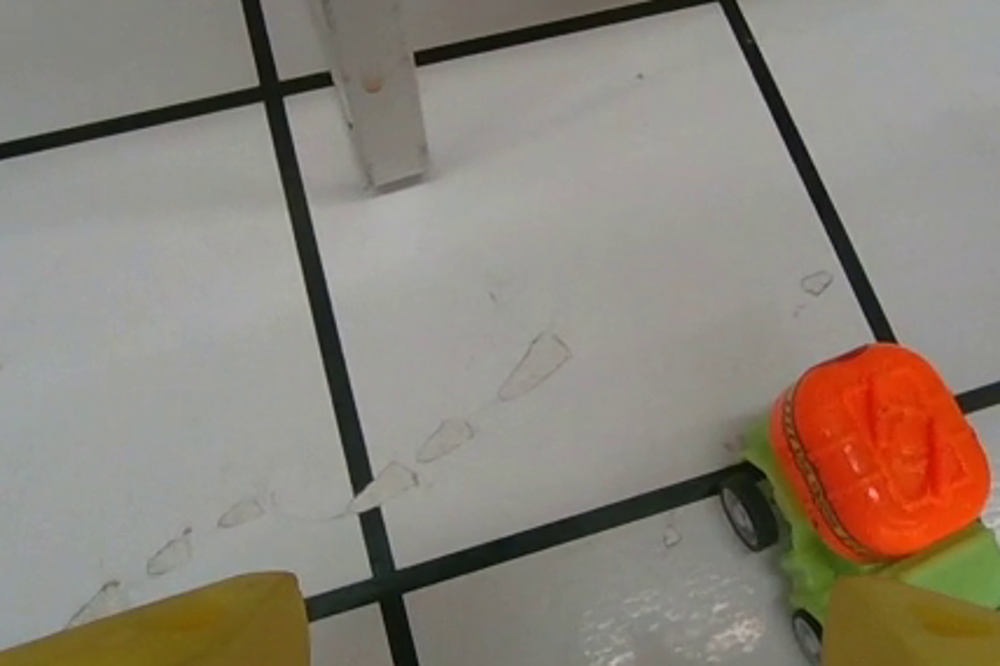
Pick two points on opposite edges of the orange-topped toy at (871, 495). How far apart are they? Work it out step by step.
Actual size ≈ 4.1 cm
Opposite edges: (735, 528), (987, 468)
Size in the image = √((987 − 735)² + (528 − 468)²) = 259 px
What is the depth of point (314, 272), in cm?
17.3
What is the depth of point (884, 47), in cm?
20.1
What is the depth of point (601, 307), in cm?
17.4
